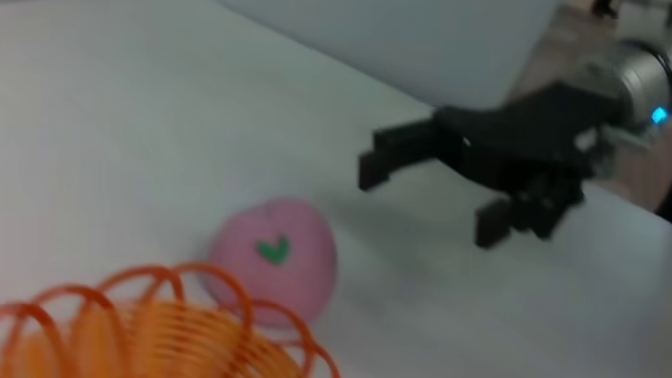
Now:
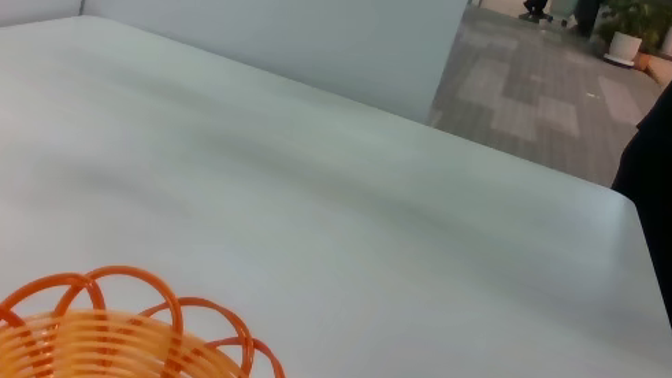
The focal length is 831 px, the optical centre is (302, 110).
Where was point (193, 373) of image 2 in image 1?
[257, 367]
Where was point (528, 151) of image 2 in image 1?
hidden
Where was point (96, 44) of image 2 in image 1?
[175, 17]
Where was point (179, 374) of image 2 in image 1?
[245, 367]
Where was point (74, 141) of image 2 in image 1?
[153, 119]
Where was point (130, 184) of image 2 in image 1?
[202, 167]
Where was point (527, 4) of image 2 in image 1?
out of view
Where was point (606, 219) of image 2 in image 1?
[654, 245]
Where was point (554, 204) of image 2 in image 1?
[604, 225]
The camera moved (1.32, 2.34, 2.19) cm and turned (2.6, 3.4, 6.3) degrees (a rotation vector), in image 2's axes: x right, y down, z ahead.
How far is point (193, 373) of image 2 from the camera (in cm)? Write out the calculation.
Same point in image 1: (257, 367)
Lens distortion: small
With the camera's turn undone = (257, 367) rotated by (-2.6, -3.4, -6.3) degrees = (238, 416)
Shift in x = 238 - 193 = 45 px
Pixels from centre = 238 - 302 = -64 px
Depth = (focal length * move right - pixels from centre * move ahead) / shift = (831 * 1.32 - (-64) * 2.19) / 45 = (1096.92 - (-140.16)) / 45 = 1237.08 / 45 = 27.5 cm
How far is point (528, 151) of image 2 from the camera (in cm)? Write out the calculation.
Same point in image 1: hidden, so can't triangulate
Depth by eye ≈ 252.3 cm
